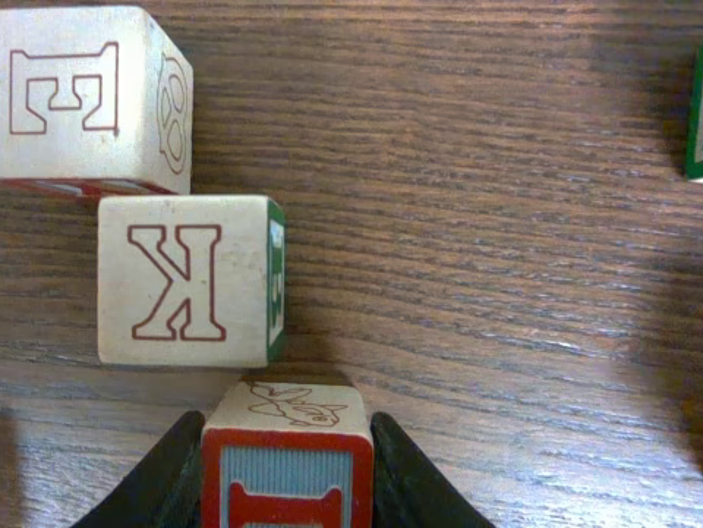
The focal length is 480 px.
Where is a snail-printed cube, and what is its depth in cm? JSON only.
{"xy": [286, 440], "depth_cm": 7.8}
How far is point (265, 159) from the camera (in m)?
0.112
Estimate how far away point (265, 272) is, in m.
0.081
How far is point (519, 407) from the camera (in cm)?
10.7
